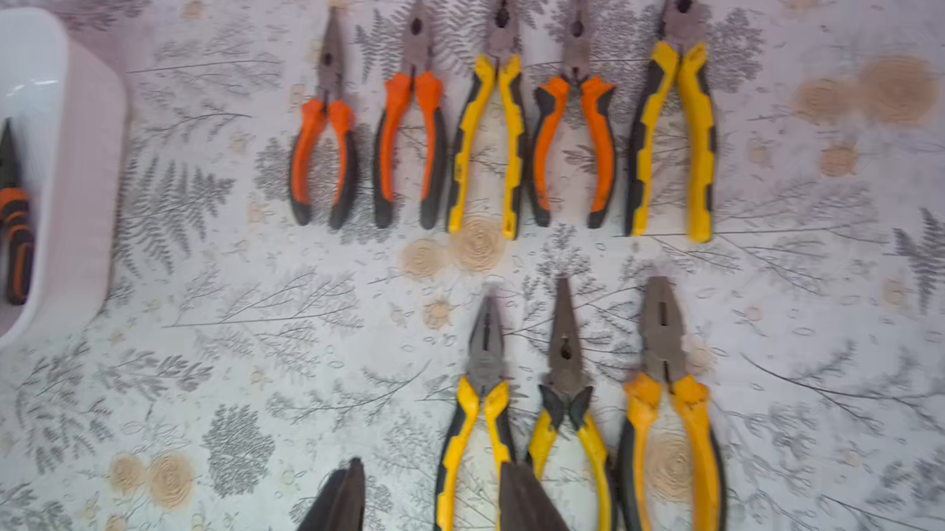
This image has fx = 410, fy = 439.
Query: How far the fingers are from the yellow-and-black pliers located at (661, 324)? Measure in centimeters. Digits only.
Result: 21
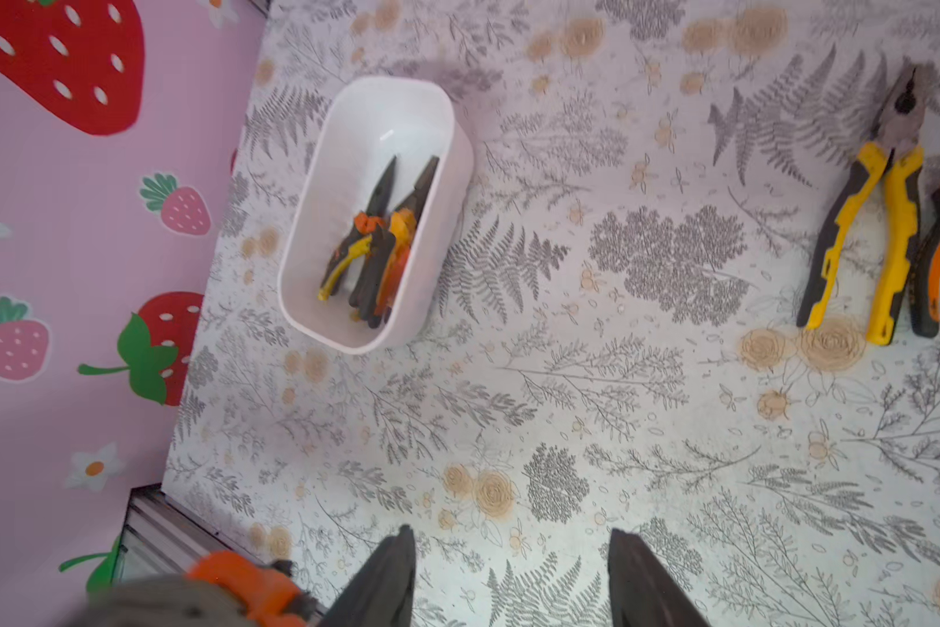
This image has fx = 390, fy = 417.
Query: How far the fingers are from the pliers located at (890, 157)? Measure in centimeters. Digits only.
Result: 35
